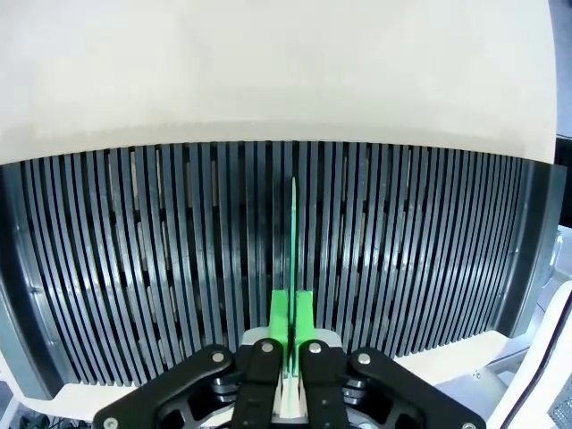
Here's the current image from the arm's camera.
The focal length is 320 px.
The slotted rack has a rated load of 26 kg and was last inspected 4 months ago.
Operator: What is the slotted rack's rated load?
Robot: 26 kg
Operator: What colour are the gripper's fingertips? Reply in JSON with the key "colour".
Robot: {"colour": "green"}
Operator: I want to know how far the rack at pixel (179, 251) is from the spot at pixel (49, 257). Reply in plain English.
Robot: It's about 92 millimetres.
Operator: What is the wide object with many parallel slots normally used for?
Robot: Holding thin items upright
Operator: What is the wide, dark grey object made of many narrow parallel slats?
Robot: It is a slotted rack.
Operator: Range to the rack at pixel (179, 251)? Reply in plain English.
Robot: The depth is 190 millimetres.
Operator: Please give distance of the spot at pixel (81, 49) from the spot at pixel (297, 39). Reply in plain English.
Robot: It's about 144 millimetres.
